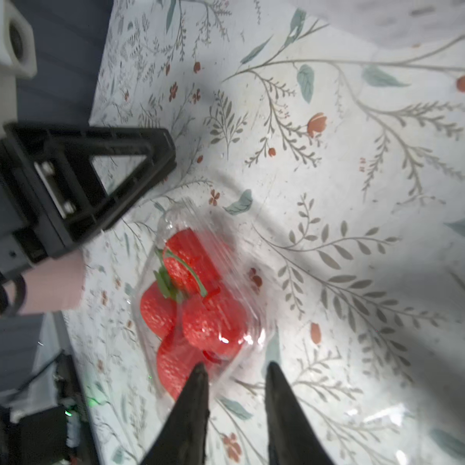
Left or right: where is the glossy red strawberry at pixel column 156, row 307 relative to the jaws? Left.
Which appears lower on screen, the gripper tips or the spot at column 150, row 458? The spot at column 150, row 458.
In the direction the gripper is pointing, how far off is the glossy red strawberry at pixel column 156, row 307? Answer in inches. 3 in.
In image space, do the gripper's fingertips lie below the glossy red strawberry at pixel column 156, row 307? Yes.
